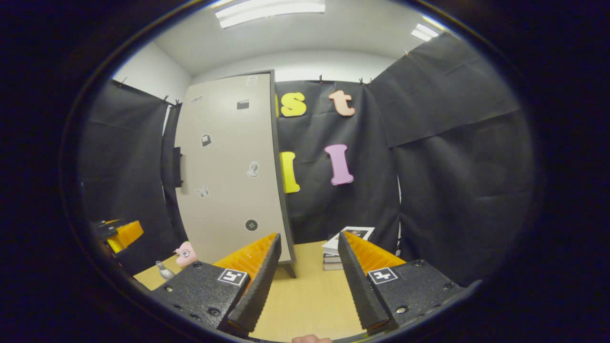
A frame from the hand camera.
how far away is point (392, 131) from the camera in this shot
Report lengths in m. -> 1.026 m
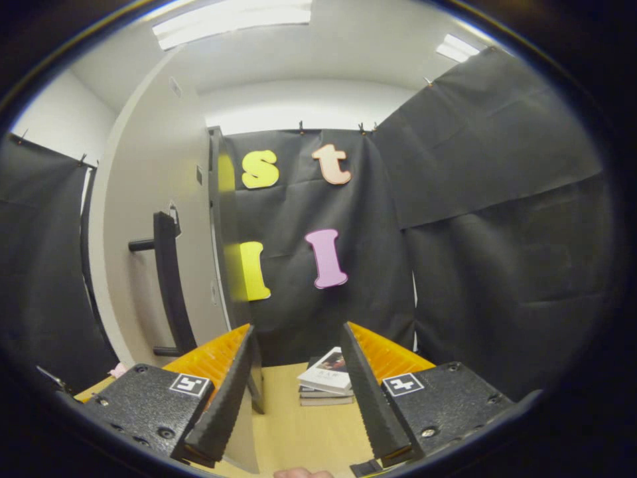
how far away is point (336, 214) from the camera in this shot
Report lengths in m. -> 1.143 m
